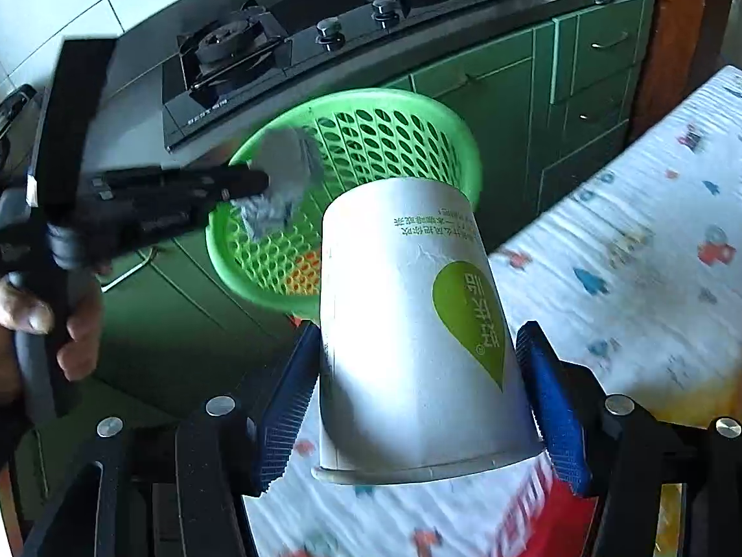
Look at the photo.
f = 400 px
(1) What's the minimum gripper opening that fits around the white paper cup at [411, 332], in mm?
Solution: around 51 mm
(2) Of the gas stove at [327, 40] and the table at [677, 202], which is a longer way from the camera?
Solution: the gas stove
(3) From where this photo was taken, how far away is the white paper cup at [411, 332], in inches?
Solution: around 3.7 in
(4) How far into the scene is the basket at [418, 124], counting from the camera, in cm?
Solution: around 42.2 cm
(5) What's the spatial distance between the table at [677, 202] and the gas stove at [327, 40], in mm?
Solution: around 559 mm
